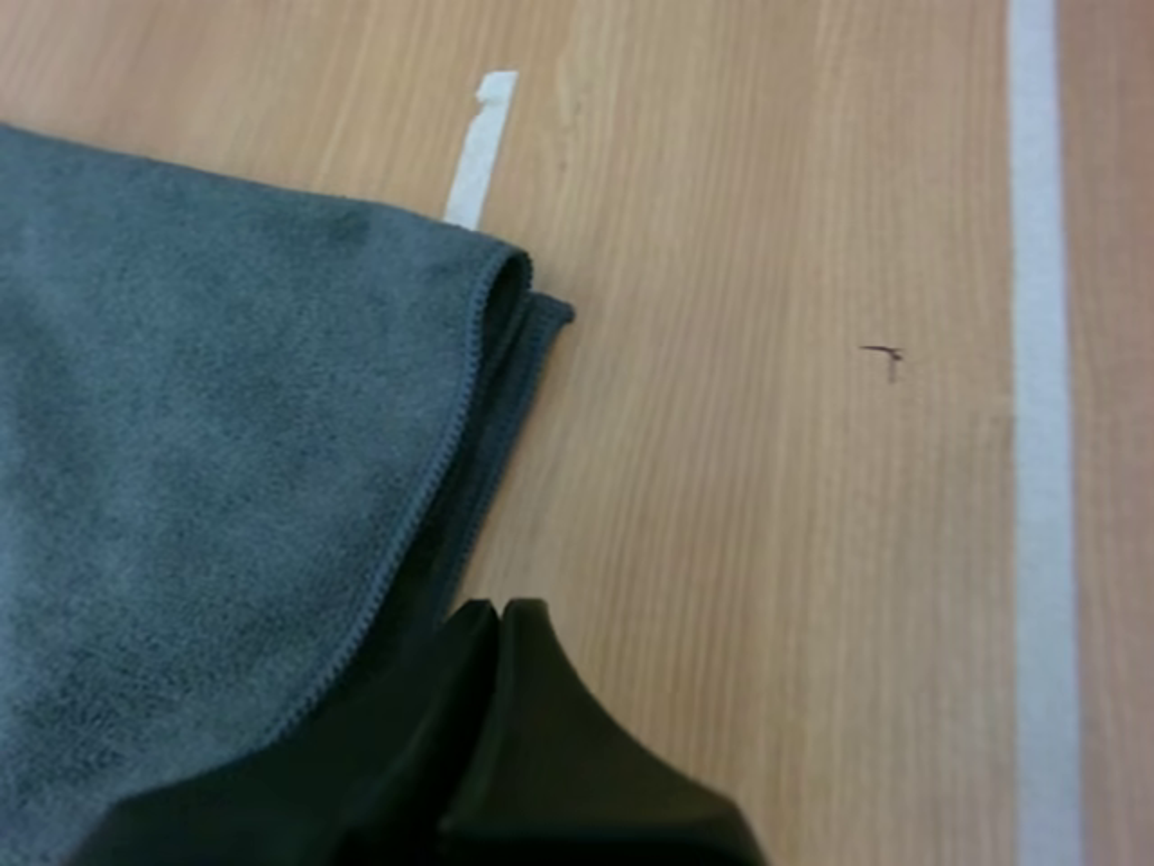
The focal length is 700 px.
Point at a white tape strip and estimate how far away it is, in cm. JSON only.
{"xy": [1048, 704], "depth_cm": 14.9}
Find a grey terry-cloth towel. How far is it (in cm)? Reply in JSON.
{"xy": [265, 386], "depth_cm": 19.5}
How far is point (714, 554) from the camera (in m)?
0.17
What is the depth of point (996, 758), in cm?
14.7
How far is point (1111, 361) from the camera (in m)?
0.17
